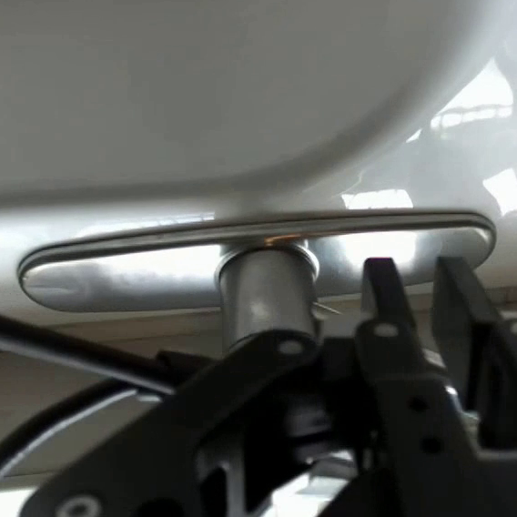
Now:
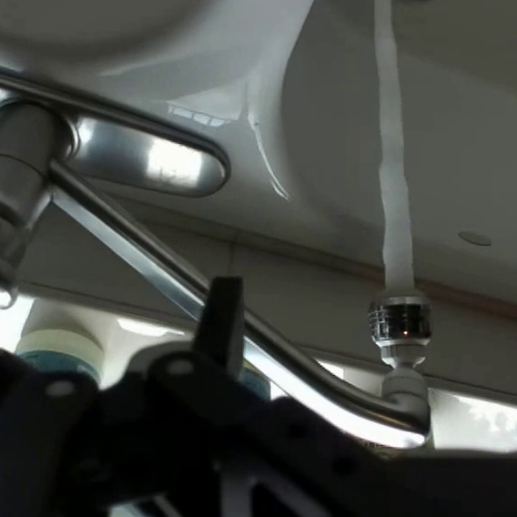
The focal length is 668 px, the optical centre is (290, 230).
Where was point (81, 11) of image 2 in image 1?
[291, 126]
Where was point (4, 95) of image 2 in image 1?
[225, 249]
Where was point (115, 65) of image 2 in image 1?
[342, 170]
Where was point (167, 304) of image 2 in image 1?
hidden
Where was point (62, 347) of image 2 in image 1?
hidden
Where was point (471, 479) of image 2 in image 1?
on the gripper
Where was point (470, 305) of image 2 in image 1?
out of view
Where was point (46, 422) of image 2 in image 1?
on the gripper
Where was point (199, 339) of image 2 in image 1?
on the gripper
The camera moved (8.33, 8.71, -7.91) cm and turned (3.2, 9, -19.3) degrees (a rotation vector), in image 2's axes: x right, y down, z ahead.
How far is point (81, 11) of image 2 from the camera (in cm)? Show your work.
Same point in image 1: (291, 126)
Lens distortion: small
Without the rotation = (291, 126) rotated by (-3.2, -9, 19.3) degrees = (216, 151)
Shift in y = 151 - 11 = 140 px
Pixels from centre = 151 - 230 = -79 px
Depth = (focal length * move down - pixels from centre * move ahead) / shift = (668 * 8.71 - (-79) * (-7.91)) / 140 = (5818.28 - 624.89) / 140 = 5193.39 / 140 = 37.1 cm
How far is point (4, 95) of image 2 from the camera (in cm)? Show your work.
Same point in image 1: (225, 249)
Lens distortion: small
Without the rotation = (225, 249) rotated by (-3.2, -9, 19.3) degrees = (109, 246)
Shift in y = 246 - 95 = 151 px
Pixels from centre = 246 - 230 = 16 px
Depth = (focal length * move down - pixels from centre * move ahead) / shift = (668 * 8.71 - 16 * (-7.91)) / 151 = (5818.28 - (-126.56)) / 151 = 5944.84 / 151 = 39.4 cm
